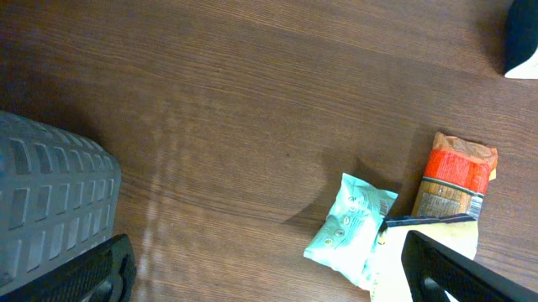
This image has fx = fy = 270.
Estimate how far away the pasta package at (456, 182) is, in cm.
34.7
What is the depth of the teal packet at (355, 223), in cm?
34.6
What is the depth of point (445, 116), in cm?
39.6
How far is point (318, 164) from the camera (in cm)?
38.1
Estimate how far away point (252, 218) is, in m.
0.37
